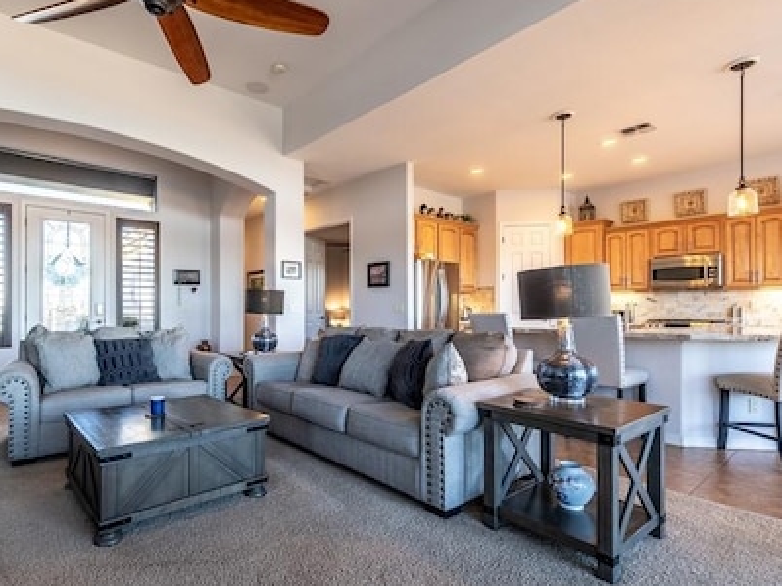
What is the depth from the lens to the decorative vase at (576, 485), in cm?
216.0
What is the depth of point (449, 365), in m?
2.625
